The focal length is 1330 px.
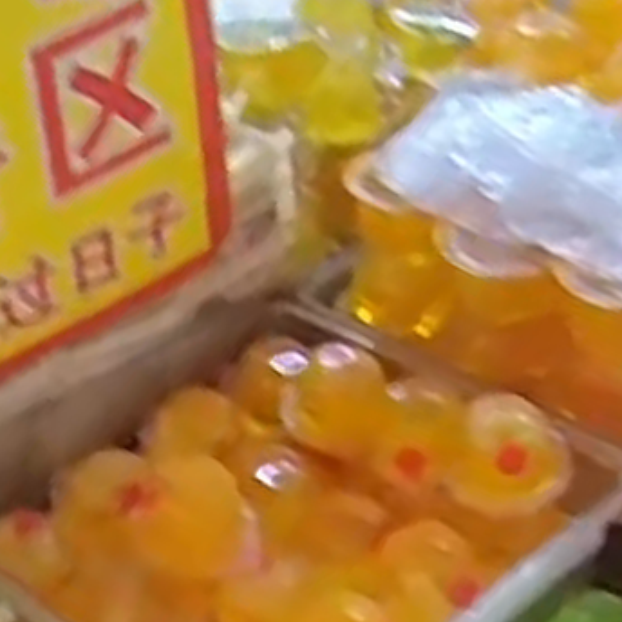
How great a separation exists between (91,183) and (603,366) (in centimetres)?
32.2

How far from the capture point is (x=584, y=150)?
2.604 feet

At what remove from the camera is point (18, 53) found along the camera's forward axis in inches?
24.92

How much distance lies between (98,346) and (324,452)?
0.497ft

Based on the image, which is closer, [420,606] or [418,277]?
[420,606]

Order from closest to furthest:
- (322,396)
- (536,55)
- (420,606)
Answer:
(420,606) → (322,396) → (536,55)

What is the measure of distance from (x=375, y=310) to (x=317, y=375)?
4.46 inches

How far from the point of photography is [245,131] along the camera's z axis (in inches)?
33.24

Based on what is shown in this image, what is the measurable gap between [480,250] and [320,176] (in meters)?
0.187

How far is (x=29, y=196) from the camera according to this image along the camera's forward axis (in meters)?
0.687

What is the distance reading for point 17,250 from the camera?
69.6 centimetres

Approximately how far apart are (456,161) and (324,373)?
15.5 cm

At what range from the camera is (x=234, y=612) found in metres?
0.739

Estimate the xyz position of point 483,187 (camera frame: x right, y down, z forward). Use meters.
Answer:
(0.106, -0.076, 0.814)

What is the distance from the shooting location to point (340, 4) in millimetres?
1052

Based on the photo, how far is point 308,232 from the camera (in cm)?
96.4

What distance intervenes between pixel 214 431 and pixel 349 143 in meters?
0.271

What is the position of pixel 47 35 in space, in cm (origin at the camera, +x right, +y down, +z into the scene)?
(-12.6, -13.3, 64.1)

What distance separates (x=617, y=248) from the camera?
0.773 m

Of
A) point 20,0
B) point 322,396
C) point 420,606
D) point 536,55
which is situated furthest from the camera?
point 536,55

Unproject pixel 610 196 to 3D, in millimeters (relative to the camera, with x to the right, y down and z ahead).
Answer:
(175, -67, 776)

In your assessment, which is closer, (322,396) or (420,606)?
(420,606)
